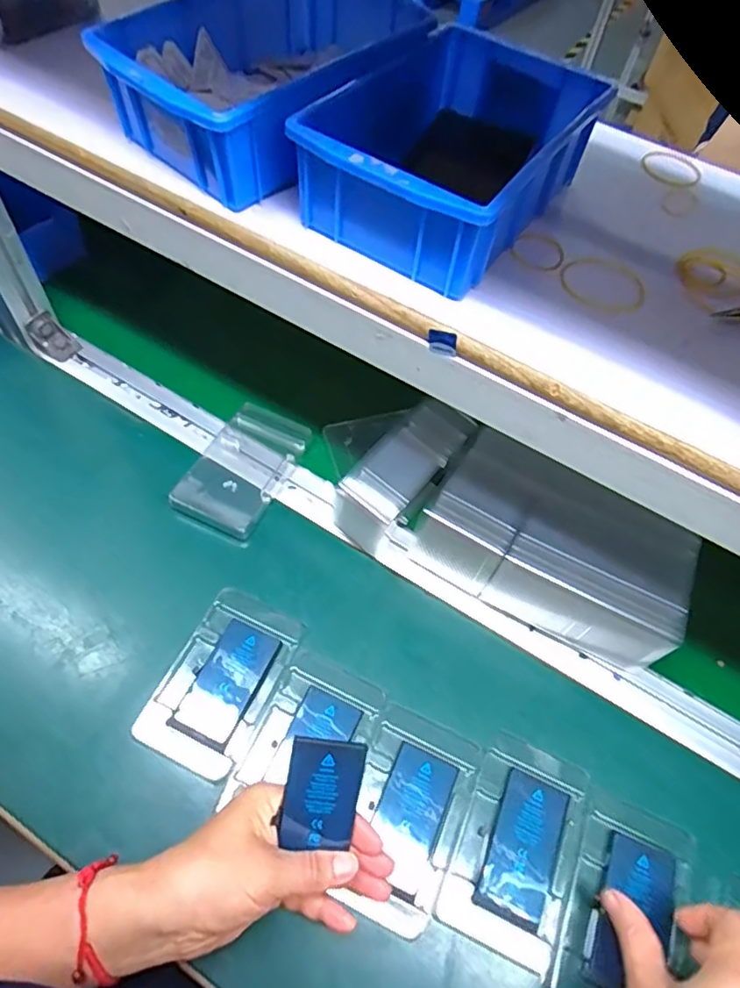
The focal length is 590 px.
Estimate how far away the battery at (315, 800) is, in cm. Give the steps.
Endpoints: (330, 740), (309, 851)
Real span ≈ 6.7 cm
Span in the image = sqrt((330 - 309)^2 + (851 - 740)^2) = 113 px
Distance from the camera = focal length * real span / span in the image = 590 * 6.7 / 113 = 35.0 cm
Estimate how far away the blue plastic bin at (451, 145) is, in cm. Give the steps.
Endpoints: (291, 116), (522, 230)
Real span ≈ 17.0 cm
Span in the image = sqrt((522 - 291)^2 + (230 - 116)^2) = 258 px
Distance from the camera = focal length * real span / span in the image = 590 * 17.0 / 258 = 38.9 cm
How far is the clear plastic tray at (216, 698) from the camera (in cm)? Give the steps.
Endpoints: (263, 604), (174, 763)
Real span ≈ 13.8 cm
Span in the image = sqrt((263 - 174)^2 + (763 - 604)^2) = 182 px
Distance from the camera = focal length * real span / span in the image = 590 * 13.8 / 182 = 44.7 cm
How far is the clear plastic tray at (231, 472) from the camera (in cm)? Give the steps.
Endpoints: (276, 412), (203, 524)
Real span ≈ 12.3 cm
Span in the image = sqrt((276 - 203)^2 + (524 - 412)^2) = 134 px
Distance from the camera = focal length * real span / span in the image = 590 * 12.3 / 134 = 54.2 cm
